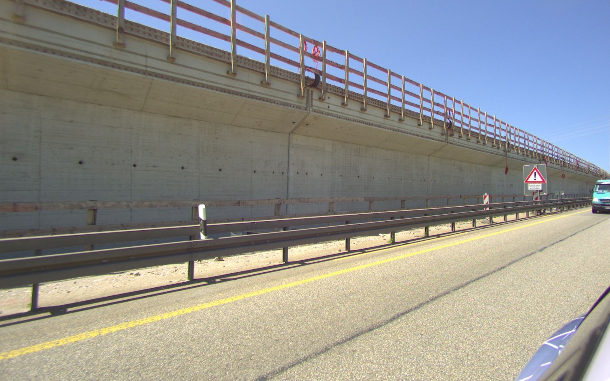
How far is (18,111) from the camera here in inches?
258

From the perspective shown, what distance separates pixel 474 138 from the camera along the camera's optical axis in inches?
764

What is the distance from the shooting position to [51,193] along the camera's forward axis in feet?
22.6

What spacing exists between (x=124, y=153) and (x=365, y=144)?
31.5ft

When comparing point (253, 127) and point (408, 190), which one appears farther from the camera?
point (408, 190)

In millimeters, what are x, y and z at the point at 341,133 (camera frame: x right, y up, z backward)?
(1618, 2020, -12492)

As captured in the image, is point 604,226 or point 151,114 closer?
point 151,114

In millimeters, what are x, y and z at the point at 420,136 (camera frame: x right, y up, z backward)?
(5692, 2316, -15056)

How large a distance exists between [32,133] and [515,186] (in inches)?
1262

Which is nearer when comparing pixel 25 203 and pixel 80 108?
pixel 25 203

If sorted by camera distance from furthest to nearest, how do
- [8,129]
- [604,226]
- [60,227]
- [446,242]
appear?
[604,226] > [446,242] > [8,129] > [60,227]

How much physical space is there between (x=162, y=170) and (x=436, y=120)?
13533 millimetres

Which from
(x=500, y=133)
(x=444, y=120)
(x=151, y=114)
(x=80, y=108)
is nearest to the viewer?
(x=80, y=108)

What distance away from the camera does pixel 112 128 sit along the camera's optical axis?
7.64 meters

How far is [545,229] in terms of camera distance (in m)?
11.7

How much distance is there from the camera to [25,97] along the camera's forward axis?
6622mm

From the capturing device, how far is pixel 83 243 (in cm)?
421

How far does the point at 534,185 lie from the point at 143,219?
74.6 ft

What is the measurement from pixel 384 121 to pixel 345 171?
2616 mm

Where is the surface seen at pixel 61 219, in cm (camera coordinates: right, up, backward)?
(-531, -69, -698)

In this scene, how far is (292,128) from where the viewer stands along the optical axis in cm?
1104

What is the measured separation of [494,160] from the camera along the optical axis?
76.5ft

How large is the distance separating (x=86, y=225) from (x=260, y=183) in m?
5.16
